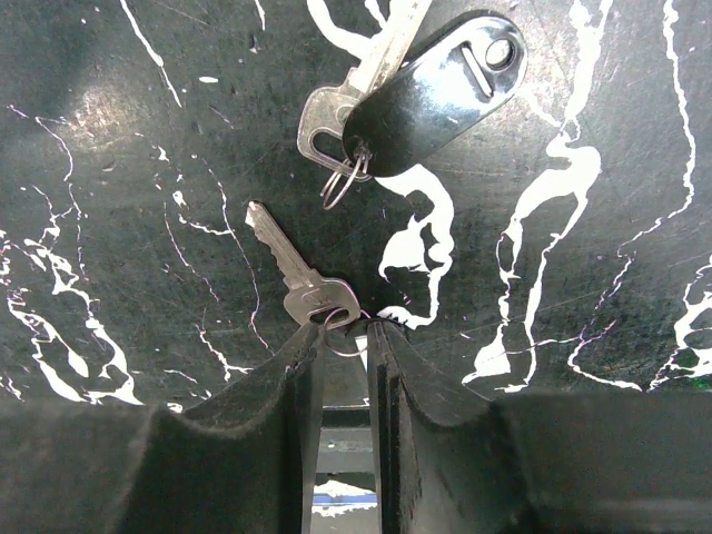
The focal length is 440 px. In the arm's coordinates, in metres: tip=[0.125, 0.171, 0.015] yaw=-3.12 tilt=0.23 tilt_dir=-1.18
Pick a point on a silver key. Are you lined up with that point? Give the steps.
Silver key: at (314, 296)
Spot straight below the gripper: (333, 316)
Gap right in the picture ≈ -0.006 m
Gap up in the picture ≈ 0.008 m
Picture right, in the arm's axes = (cos(yaw), sin(yaw)) = (cos(-3.12), sin(-3.12)) = (-1.000, -0.022)
Picture up, in the arm's axes = (-sin(yaw), cos(yaw)) = (0.022, -1.000)
Move = gap right · picture right + gap up · picture up = -0.006 · (-1.000, -0.022) + 0.008 · (0.022, -1.000) = (0.006, -0.008) m
New position = tip + move = (0.125, 0.171) + (0.006, -0.008) = (0.131, 0.163) m
Length of the move = √(0.006² + (-0.008)²) = 0.010 m
Lined up (within 0.02 m)? 0.010 < 0.02, so yes
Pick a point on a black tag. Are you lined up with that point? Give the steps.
Black tag: at (436, 90)
Spot straight below the gripper: (333, 316)
Gap right in the picture ≈ 0.027 m
Gap up in the picture ≈ 0.075 m
Picture right, in the arm's axes = (cos(yaw), sin(yaw)) = (cos(-3.12), sin(-3.12)) = (-1.000, -0.022)
Picture up, in the arm's axes = (-sin(yaw), cos(yaw)) = (0.022, -1.000)
Move = gap right · picture right + gap up · picture up = 0.027 · (-1.000, -0.022) + 0.075 · (0.022, -1.000) = (-0.025, -0.076) m
New position = tip + move = (0.125, 0.171) + (-0.025, -0.076) = (0.100, 0.095) m
Length of the move = √((-0.025)² + (-0.076)²) = 0.080 m
Lined up (within 0.02 m)? 0.080 ≥ 0.02, so no
